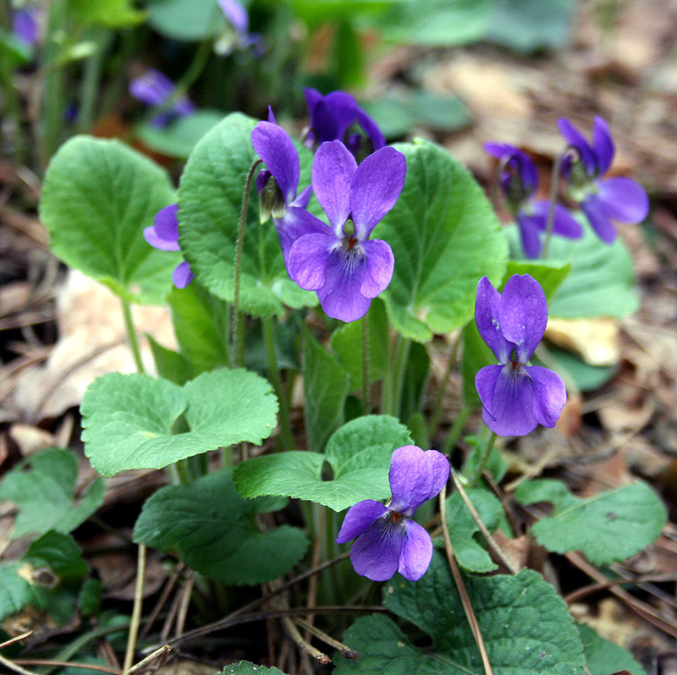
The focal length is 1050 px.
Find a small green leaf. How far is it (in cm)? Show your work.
Pixel: (222, 220)
Edge pixels: (209, 132), (260, 315)
Apparent span = sqrt((260 - 209)^2 + (315 - 132)^2) = 190 px
Physical span ≈ 2.5 cm
Depth = focal length * physical span / apparent span = 1050 * 2.5 / 190 = 13.8 cm
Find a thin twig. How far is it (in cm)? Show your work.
Pixel: (482, 525)
Edge pixels: (451, 467), (512, 573)
Apparent span = sqrt((512 - 451)^2 + (573 - 467)^2) = 122 px
Physical span ≈ 1.5 cm
Depth = focal length * physical span / apparent span = 1050 * 1.5 / 122 = 12.9 cm
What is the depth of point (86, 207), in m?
0.153
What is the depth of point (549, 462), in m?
0.173
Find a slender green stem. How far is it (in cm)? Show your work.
Pixel: (238, 272)
Edge pixels: (234, 365), (258, 159)
Apparent span = sqrt((258 - 234)^2 + (365 - 159)^2) = 207 px
Physical span ≈ 2.7 cm
Depth = focal length * physical span / apparent span = 1050 * 2.7 / 207 = 13.7 cm
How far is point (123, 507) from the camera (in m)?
0.157
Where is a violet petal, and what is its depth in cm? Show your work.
Pixel: (333, 182)
Edge pixels: (332, 140), (337, 236)
Apparent span = sqrt((337 - 332)^2 + (236 - 140)^2) = 96 px
Physical span ≈ 1.1 cm
Depth = focal length * physical span / apparent span = 1050 * 1.1 / 96 = 12.0 cm
